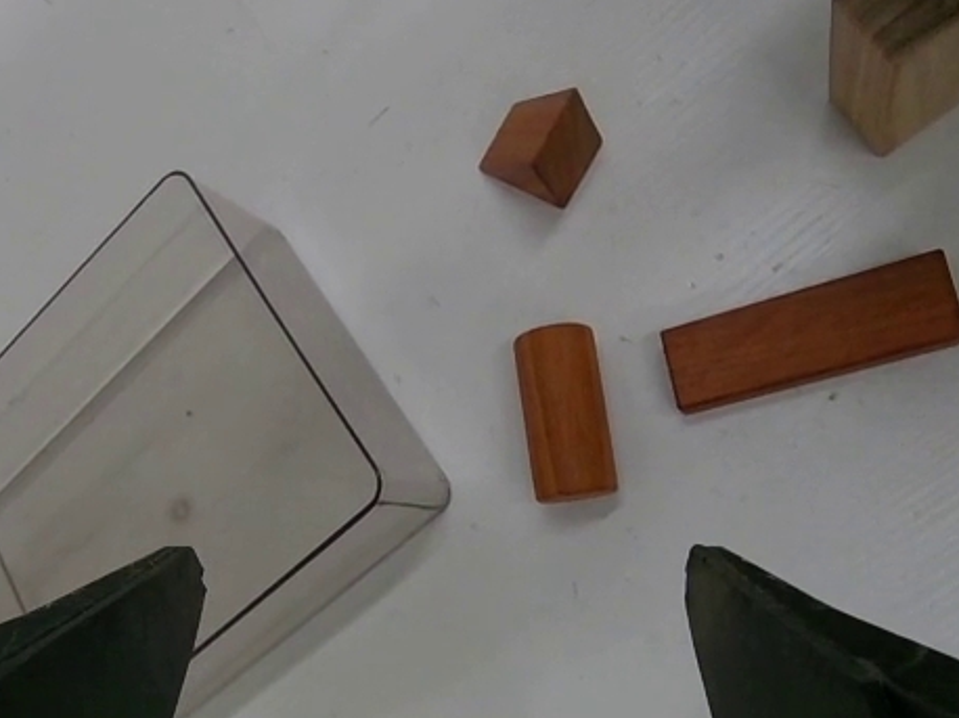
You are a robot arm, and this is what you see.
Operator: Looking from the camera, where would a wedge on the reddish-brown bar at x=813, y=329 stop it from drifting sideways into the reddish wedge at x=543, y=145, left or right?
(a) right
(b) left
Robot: b
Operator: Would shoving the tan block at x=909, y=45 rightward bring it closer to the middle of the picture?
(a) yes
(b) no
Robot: b
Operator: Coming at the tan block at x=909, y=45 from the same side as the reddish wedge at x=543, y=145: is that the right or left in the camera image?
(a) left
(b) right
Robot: a
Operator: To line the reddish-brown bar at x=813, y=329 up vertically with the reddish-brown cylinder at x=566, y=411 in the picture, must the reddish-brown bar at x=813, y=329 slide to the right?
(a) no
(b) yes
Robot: a
